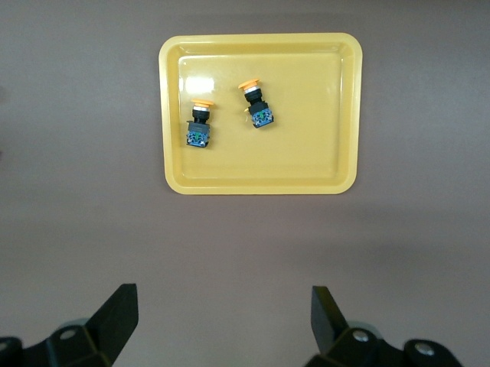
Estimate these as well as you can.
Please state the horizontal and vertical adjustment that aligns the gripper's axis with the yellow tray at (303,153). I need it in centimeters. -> right 12 cm and up 7 cm
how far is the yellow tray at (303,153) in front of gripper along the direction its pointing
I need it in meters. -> approx. 0.38 m
